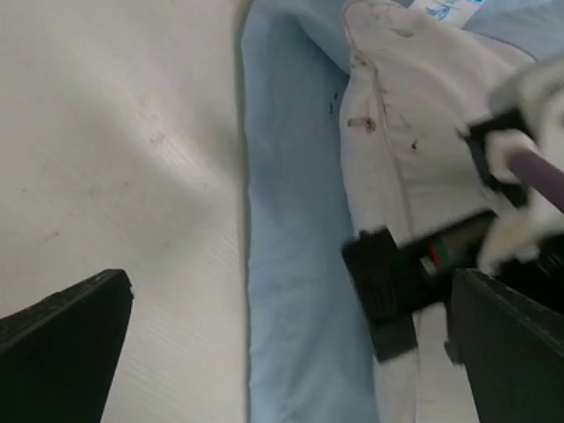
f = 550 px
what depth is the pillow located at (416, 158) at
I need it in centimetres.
about 31.5 cm
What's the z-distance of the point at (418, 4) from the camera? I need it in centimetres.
about 32.7 cm
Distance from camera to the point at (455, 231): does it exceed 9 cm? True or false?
true
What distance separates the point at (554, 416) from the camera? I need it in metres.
about 0.087 m
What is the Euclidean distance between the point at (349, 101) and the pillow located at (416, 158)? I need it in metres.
about 0.059 m
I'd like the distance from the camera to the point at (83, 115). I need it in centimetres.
about 31.0 cm
